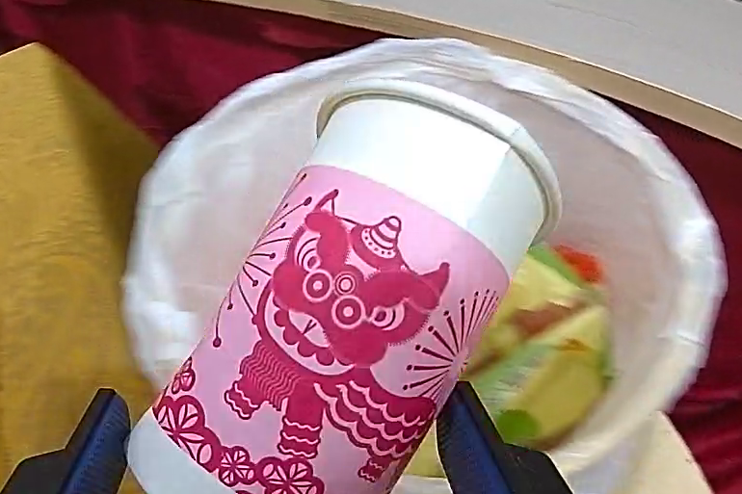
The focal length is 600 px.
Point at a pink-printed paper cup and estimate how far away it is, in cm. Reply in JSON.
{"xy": [278, 439], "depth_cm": 9.0}
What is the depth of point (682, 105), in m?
0.25
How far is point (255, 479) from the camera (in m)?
0.09
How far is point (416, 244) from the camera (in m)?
0.10
